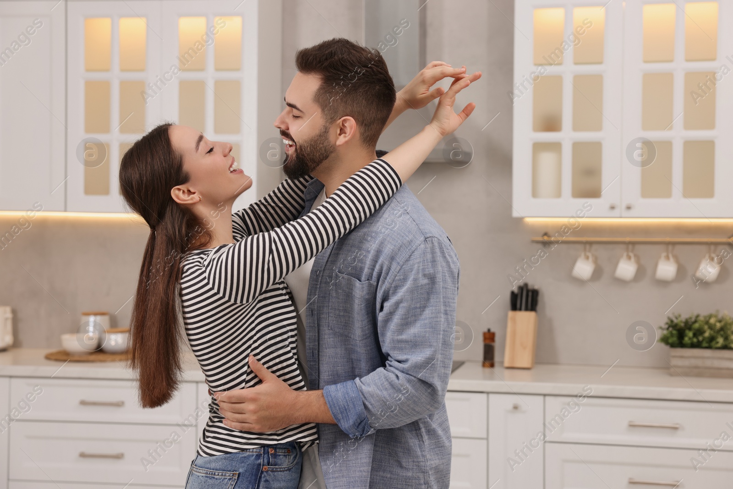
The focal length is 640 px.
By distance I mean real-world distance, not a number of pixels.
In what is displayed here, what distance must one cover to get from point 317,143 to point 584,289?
1.91 metres

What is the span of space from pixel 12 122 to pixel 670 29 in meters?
2.71

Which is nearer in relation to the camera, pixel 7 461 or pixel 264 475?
pixel 264 475

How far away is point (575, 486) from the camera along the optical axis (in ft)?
7.44

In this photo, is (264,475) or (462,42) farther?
(462,42)

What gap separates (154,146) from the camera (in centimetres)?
122

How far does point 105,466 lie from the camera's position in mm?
2510

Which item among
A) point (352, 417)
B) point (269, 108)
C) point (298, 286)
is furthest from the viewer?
point (269, 108)

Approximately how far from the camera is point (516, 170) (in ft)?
8.26

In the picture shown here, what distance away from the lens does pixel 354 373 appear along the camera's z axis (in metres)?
1.17

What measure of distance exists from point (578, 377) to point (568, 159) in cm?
85

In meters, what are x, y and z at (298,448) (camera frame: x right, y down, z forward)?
(-0.13, 0.38, 1.17)

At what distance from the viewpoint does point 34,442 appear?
2.54 metres

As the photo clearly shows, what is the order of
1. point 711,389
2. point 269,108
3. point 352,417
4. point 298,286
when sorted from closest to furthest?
point 352,417 → point 298,286 → point 711,389 → point 269,108

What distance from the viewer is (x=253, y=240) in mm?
1103

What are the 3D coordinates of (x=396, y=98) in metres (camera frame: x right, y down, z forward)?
(0.07, -0.32, 1.39)

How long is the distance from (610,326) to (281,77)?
188 cm

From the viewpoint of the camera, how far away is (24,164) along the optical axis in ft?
8.93

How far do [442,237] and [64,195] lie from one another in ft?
6.98

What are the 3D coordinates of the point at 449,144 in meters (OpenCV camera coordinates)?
(0.36, -0.43, 2.75)

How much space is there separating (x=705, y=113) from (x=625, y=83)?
0.32 metres

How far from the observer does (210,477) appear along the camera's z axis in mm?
1131

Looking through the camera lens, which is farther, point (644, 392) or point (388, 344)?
point (644, 392)
